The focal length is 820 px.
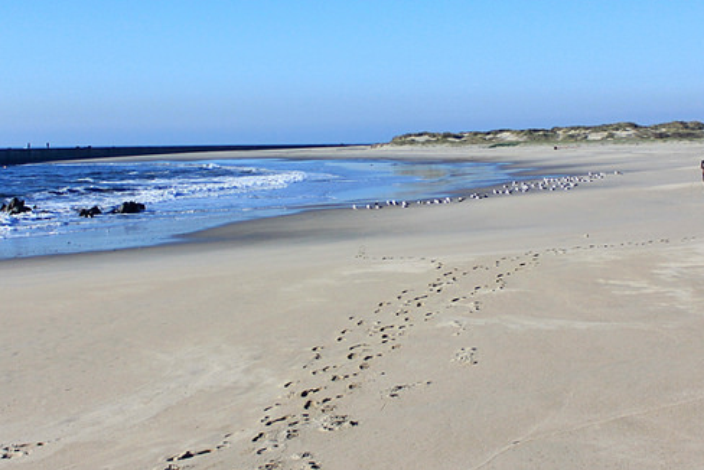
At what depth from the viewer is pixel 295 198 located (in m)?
30.2

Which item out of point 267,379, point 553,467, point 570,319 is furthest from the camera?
point 570,319

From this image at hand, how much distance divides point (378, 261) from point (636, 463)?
8.43 m

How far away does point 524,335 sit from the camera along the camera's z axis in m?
7.82

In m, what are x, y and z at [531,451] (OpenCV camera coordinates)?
(1.10, 1.31, 5.07)

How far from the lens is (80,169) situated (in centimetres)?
6722

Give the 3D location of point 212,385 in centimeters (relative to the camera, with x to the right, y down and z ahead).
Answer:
(-112, 121, 686)

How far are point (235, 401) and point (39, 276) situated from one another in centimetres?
806

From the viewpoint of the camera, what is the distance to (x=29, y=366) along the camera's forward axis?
7746 mm

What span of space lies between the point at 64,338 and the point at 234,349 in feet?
6.71

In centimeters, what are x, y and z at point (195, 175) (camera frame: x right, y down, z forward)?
(-1010, -395, 5347)

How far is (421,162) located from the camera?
64538mm

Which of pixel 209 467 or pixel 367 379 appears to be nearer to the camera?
pixel 209 467

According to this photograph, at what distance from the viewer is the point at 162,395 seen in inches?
264

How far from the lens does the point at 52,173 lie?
5882 centimetres

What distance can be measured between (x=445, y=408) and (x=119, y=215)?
20739mm

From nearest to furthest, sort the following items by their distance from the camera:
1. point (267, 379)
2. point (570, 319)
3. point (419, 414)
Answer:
point (419, 414)
point (267, 379)
point (570, 319)

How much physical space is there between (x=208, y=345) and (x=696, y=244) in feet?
28.2

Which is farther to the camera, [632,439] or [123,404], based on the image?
[123,404]

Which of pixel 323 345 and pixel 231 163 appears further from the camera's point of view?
pixel 231 163

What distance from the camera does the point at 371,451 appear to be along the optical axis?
205 inches

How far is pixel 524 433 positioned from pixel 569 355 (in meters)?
1.84

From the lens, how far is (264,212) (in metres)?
24.3
